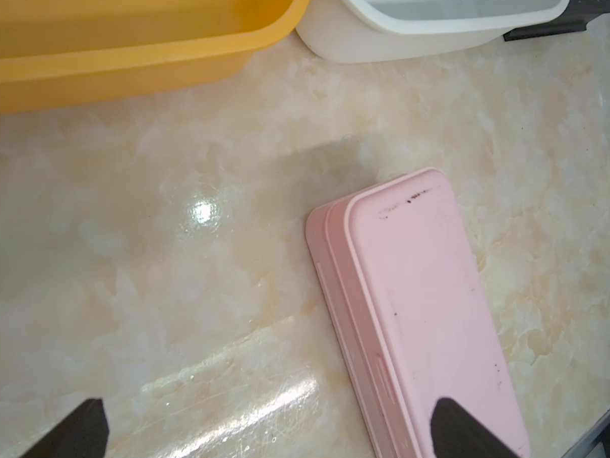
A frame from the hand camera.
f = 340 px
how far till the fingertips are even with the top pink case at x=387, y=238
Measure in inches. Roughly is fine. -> Estimated 4 in.
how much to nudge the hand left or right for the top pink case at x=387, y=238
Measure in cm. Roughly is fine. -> It comes to 7 cm right.
